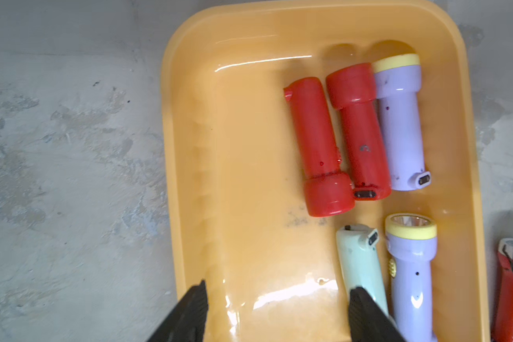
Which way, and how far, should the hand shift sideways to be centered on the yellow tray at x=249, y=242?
Left 3.3 cm.
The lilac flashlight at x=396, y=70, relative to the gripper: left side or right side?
Right.
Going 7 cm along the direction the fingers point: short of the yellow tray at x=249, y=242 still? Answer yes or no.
Yes.
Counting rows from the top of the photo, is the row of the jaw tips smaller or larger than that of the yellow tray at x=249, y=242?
Larger.
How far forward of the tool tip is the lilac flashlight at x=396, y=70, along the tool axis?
18.4 cm.
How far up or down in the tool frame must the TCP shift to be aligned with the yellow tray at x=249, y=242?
Down 10.8 cm.
